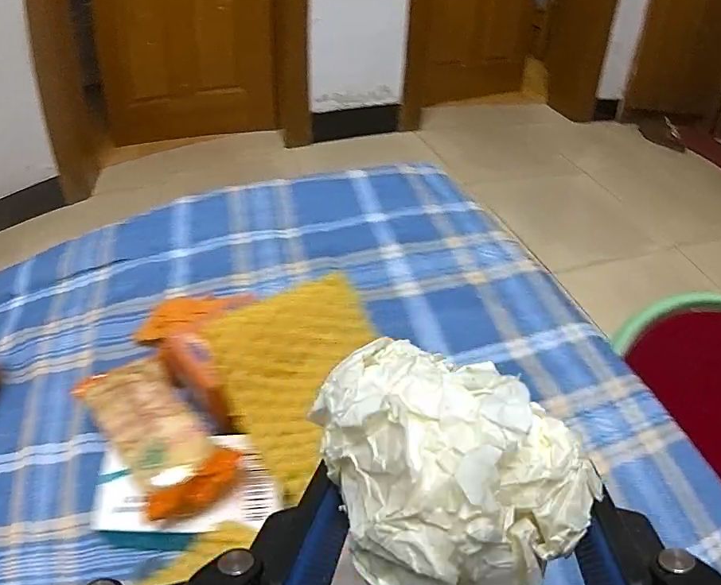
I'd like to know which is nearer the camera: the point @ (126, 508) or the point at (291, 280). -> point @ (126, 508)
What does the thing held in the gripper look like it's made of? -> Crumpled paper or thin sheet material
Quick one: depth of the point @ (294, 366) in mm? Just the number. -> 205
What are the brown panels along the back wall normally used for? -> They're doors, used to close off or get into rooms.
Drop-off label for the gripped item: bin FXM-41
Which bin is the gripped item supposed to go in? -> FXM-41
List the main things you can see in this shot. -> Plaid cloth, yellow textured cloth, snack packets, white box, crumpled white ball, doors, tiled floor
